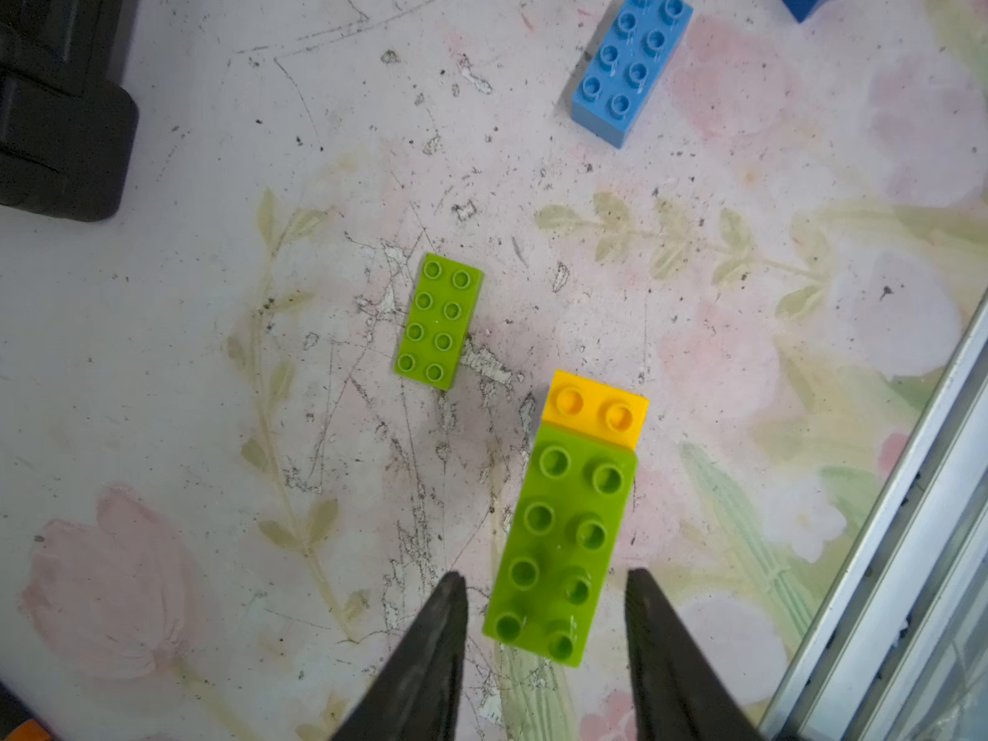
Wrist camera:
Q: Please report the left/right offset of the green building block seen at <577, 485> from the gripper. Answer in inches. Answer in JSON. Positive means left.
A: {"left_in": -0.3}
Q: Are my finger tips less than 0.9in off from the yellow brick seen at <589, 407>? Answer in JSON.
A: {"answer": false}
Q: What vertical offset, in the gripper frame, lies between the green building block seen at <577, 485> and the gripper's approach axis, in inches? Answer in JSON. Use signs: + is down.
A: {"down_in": -0.3}
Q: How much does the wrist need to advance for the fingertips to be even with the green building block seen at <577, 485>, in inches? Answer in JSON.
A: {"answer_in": 1.0}
